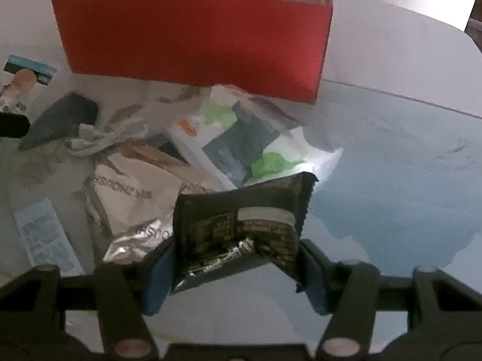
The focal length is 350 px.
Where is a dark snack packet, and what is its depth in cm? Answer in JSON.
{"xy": [229, 232], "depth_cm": 13.2}
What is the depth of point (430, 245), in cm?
24.1
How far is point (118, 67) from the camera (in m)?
0.355
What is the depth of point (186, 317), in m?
0.205
